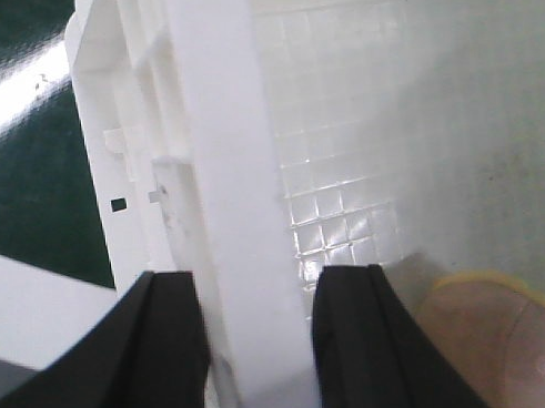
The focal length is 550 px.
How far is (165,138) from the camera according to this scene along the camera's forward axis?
5.81 inches

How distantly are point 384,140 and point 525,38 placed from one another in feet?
0.463

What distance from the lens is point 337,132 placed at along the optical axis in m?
0.359

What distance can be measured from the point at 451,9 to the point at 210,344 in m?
0.350

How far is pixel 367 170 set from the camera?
0.367m

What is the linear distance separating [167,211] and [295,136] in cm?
19.5

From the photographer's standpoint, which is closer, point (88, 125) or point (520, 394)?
point (520, 394)

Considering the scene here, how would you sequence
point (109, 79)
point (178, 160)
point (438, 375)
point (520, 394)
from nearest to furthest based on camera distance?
point (438, 375)
point (178, 160)
point (520, 394)
point (109, 79)

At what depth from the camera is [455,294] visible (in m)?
0.336

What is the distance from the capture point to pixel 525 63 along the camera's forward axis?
40.7 cm

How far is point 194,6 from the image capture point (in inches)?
3.57

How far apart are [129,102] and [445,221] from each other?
22.8 centimetres

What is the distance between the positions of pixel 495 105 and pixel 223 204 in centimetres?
36.1

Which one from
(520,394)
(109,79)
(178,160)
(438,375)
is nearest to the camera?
(438,375)

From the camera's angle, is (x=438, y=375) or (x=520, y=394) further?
(x=520, y=394)

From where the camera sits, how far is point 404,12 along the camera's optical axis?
36.8 cm

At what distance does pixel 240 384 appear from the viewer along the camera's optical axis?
0.299ft

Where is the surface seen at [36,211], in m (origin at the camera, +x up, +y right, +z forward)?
(-0.005, -0.164, 0.379)

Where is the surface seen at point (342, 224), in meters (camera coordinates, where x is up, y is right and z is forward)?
(-0.013, 0.046, 0.363)

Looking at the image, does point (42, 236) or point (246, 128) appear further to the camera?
point (42, 236)

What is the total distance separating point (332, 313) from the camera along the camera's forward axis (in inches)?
3.66

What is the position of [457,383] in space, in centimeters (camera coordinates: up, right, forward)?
(-2.5, 2.6, 7.9)

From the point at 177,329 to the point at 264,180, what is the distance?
29mm
